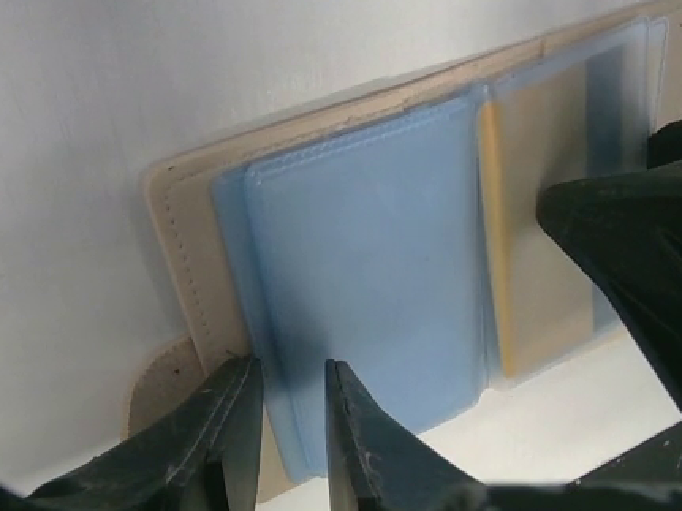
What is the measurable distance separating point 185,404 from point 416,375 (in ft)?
0.292

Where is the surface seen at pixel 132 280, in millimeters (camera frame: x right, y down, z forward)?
(-44, 5, 128)

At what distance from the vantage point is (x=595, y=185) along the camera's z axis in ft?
0.514

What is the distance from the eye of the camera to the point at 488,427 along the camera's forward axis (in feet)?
0.699

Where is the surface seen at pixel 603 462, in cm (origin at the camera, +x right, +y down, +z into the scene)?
(11.4, 9.0, 26.8)

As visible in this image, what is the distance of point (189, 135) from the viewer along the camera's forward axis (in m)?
0.121

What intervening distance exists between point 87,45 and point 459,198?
3.70 inches

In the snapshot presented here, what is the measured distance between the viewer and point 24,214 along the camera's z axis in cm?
11.2

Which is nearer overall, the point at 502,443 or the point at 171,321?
the point at 171,321

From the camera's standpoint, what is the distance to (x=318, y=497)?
0.611 ft

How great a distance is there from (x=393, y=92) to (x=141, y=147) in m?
0.056

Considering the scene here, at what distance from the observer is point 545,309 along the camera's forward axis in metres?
0.196

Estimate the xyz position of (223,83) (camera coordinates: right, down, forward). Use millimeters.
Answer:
(-23, -33, 121)

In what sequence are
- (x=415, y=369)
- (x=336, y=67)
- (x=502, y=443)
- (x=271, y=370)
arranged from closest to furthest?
(x=336, y=67) < (x=271, y=370) < (x=415, y=369) < (x=502, y=443)

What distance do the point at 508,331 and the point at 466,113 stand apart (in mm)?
73

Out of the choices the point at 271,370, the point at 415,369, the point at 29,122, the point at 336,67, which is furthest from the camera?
the point at 415,369

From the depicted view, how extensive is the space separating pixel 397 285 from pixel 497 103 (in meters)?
0.051

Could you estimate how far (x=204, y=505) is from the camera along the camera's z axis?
7.6 centimetres

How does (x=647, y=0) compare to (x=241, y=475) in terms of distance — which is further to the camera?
(x=647, y=0)

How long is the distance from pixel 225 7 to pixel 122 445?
0.079 metres

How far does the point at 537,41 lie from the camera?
0.501ft

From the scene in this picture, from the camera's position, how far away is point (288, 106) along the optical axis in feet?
0.424

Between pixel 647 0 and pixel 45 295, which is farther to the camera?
pixel 647 0
